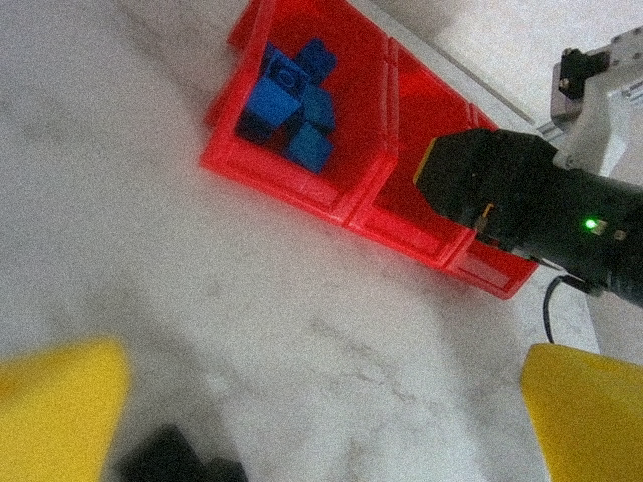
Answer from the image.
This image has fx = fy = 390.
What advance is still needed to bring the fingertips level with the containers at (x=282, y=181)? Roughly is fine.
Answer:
0.20m
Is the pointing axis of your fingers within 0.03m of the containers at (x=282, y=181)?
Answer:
Nope
